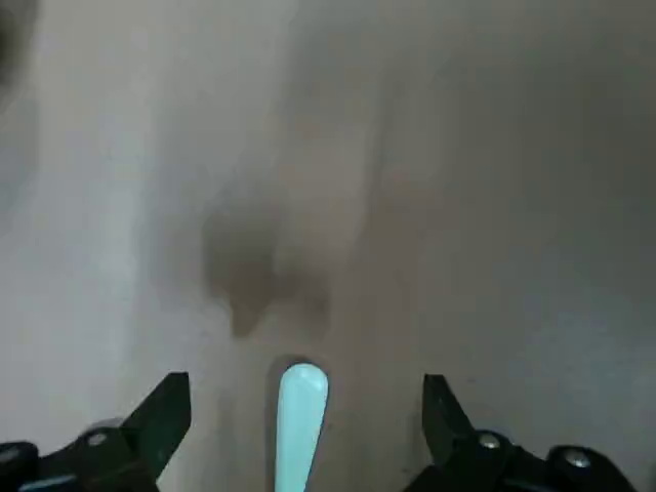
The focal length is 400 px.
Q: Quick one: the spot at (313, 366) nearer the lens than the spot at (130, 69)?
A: nope
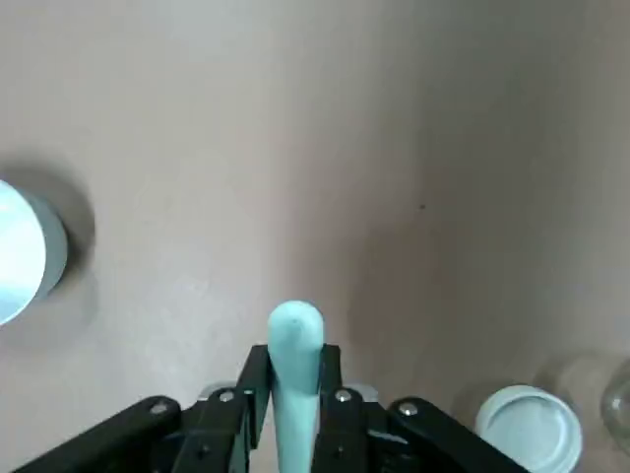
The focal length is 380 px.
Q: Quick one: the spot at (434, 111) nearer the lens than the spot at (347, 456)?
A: nope
